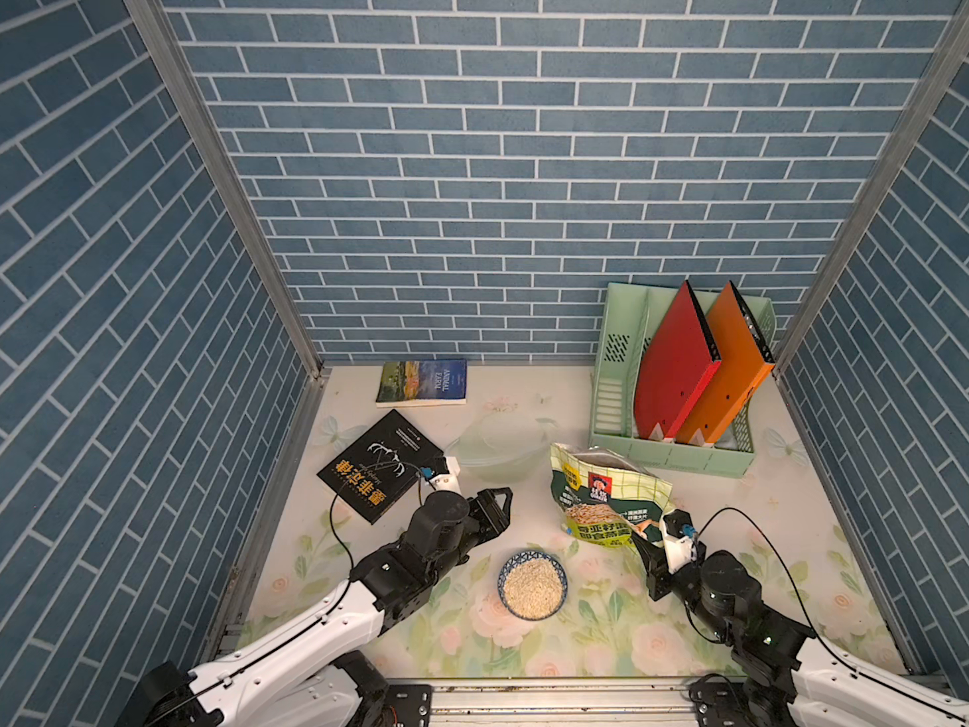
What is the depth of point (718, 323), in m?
0.89
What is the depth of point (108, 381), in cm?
64.9
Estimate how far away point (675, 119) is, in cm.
82.9
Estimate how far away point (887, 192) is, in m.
0.90
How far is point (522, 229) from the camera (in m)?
0.99
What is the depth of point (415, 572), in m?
0.61
